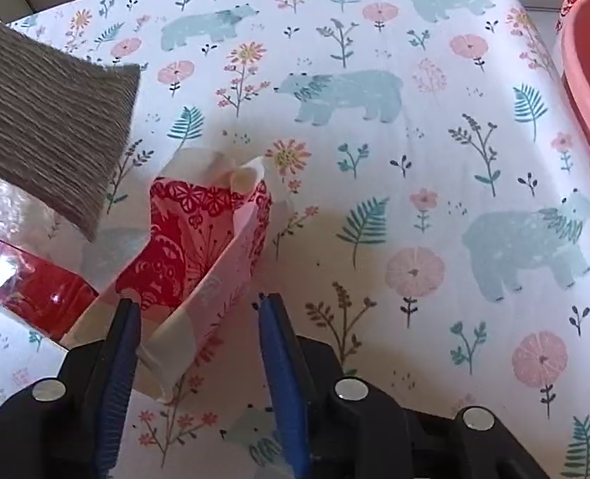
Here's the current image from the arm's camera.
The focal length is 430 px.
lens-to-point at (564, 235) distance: 159 millimeters
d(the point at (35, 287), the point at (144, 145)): 108 millimeters
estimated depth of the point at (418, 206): 179 millimeters
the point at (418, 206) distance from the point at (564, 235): 67 millimeters
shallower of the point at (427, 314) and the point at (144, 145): the point at (427, 314)
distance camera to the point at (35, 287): 133 millimeters
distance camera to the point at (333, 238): 178 millimeters
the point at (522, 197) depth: 172 millimeters
